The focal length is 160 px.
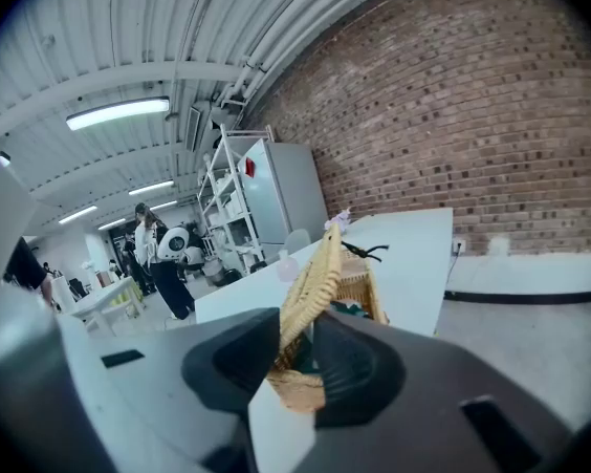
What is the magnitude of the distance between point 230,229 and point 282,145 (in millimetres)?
1623

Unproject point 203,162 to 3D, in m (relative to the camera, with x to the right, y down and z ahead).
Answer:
(-2.580, -2.068, 3.838)

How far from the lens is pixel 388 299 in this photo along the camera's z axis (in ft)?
0.97

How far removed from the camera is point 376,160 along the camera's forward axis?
1083mm

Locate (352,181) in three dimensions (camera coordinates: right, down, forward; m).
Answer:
(0.504, -0.480, 1.306)

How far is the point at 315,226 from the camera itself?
144.2cm

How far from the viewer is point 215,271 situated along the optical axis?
8.176 feet

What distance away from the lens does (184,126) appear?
216.5 cm

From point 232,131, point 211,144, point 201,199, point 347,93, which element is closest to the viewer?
point 347,93

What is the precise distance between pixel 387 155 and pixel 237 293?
4.244 ft

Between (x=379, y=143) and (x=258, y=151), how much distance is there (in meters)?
0.95

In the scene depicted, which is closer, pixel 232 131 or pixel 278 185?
pixel 278 185

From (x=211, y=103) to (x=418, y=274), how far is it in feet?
9.57

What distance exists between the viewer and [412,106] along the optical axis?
2.400 ft

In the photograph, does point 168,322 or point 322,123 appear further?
point 168,322

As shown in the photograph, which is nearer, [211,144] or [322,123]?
[322,123]

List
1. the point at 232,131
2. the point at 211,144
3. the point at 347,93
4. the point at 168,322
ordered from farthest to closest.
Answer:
the point at 211,144, the point at 168,322, the point at 232,131, the point at 347,93

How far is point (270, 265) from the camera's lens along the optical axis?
68.1cm

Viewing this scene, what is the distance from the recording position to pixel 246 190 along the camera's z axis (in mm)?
1469

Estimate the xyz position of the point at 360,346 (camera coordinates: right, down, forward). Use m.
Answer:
(0.034, 0.058, 0.070)

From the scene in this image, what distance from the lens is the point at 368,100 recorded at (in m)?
0.92

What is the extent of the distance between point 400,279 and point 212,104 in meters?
2.87

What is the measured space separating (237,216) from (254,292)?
1.51 metres
